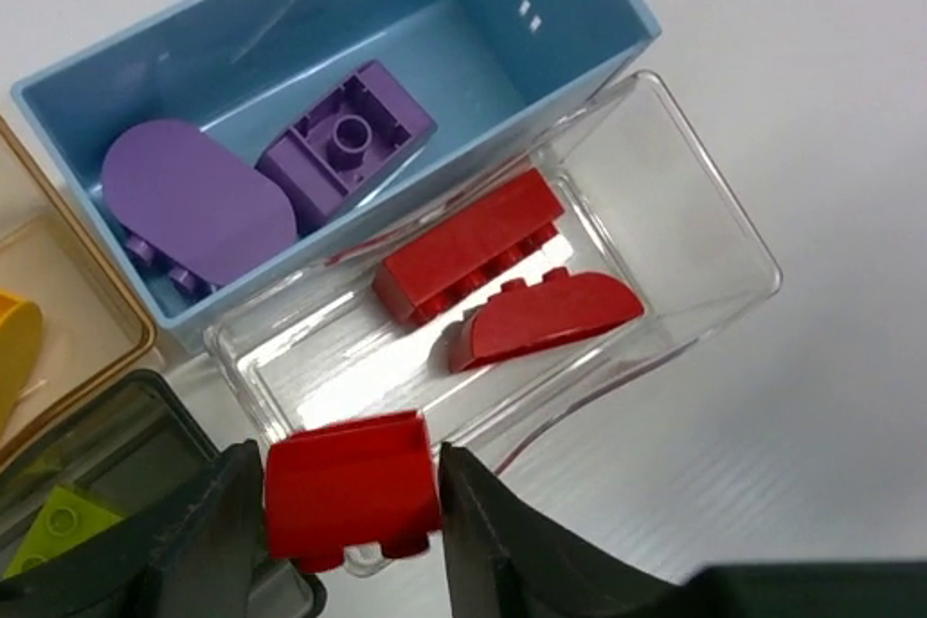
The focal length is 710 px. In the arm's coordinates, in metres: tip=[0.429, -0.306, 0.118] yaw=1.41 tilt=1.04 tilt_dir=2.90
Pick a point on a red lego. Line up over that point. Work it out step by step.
Red lego: pixel (351, 494)
Where the gripper would land: (347, 459)
Offset right in the picture: about 0.000 m
Offset up in the picture: about -0.007 m
Picture right, in the arm's axes = (cos(yaw), sin(yaw)) = (cos(1.41), sin(1.41)) = (0.160, 0.987)
Picture up, in the arm's axes = (-sin(yaw), cos(yaw)) = (-0.987, 0.160)
Move = offset right * picture right + offset up * picture up = 0.000 * (0.160, 0.987) + (-0.007) * (-0.987, 0.160) = (0.007, -0.001) m
New position = tip + move = (0.429, -0.306) + (0.007, -0.001) = (0.436, -0.307) m
Length of the move = sqrt(0.007^2 + (-0.001)^2) = 0.007 m
Lined up before moving (within 0.02 m)? 0.007 < 0.02, so yes
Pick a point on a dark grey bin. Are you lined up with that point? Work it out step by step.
Dark grey bin: pixel (148, 426)
Where the gripper would land: (347, 459)
Offset right in the picture: about -0.058 m
Offset up in the picture: about 0.016 m
Picture right, in the arm's axes = (cos(yaw), sin(yaw)) = (cos(1.41), sin(1.41)) = (0.160, 0.987)
Picture up, in the arm's axes = (-sin(yaw), cos(yaw)) = (-0.987, 0.160)
Move = offset right * picture right + offset up * picture up = -0.058 * (0.160, 0.987) + 0.016 * (-0.987, 0.160) = (-0.025, -0.055) m
New position = tip + move = (0.429, -0.306) + (-0.025, -0.055) = (0.404, -0.361) m
Length of the move = sqrt((-0.025)^2 + (-0.055)^2) = 0.060 m
Lined up (within 0.02 m)? 0.060 >= 0.02, so no
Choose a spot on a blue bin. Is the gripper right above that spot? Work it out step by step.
Blue bin: pixel (562, 11)
Where the gripper would land: (347, 459)
Offset right in the picture: about 0.074 m
Offset up in the picture: about 0.148 m
Picture right, in the arm's axes = (cos(yaw), sin(yaw)) = (cos(1.41), sin(1.41)) = (0.160, 0.987)
Picture up, in the arm's axes = (-sin(yaw), cos(yaw)) = (-0.987, 0.160)
Move = offset right * picture right + offset up * picture up = 0.074 * (0.160, 0.987) + 0.148 * (-0.987, 0.160) = (-0.134, 0.097) m
New position = tip + move = (0.429, -0.306) + (-0.134, 0.097) = (0.295, -0.209) m
Length of the move = sqrt((-0.134)^2 + 0.097^2) = 0.165 m
Lined up (within 0.02 m)? 0.165 >= 0.02, so no
